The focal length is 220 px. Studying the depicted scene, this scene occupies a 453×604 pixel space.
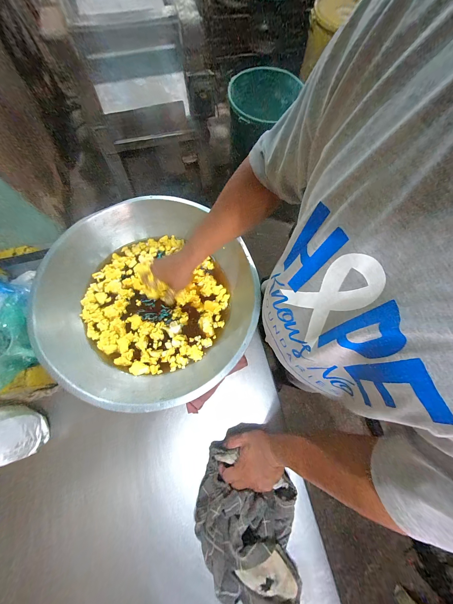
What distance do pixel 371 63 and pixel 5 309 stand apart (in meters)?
0.686

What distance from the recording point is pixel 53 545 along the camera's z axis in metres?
0.685

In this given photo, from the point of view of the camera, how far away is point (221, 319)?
53.3 centimetres

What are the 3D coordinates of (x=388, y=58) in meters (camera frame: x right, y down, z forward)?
(0.113, -0.170, 0.151)

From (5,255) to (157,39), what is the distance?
1258 mm

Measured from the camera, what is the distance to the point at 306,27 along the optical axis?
1764 millimetres

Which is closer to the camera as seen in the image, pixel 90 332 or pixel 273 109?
pixel 90 332

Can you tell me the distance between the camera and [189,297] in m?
0.543

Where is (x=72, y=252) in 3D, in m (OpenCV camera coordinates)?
(-0.366, -0.119, 0.517)

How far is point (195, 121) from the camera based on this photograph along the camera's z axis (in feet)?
4.258

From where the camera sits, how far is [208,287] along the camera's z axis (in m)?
0.548

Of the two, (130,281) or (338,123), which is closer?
(338,123)

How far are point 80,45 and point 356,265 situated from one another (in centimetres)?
162.7

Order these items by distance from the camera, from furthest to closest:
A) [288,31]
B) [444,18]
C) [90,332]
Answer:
[288,31] > [90,332] > [444,18]

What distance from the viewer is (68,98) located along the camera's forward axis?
1.260 m

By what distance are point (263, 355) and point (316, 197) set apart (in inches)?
17.18

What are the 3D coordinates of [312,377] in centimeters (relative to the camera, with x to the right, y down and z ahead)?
(13.4, 11.8, 33.8)

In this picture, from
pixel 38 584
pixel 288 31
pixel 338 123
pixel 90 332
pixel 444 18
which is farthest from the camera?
pixel 288 31

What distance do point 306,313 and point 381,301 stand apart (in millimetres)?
104

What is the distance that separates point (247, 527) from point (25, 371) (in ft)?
1.782

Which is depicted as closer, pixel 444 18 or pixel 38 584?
pixel 444 18

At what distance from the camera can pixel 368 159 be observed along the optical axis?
6.55 inches

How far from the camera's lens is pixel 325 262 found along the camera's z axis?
230mm
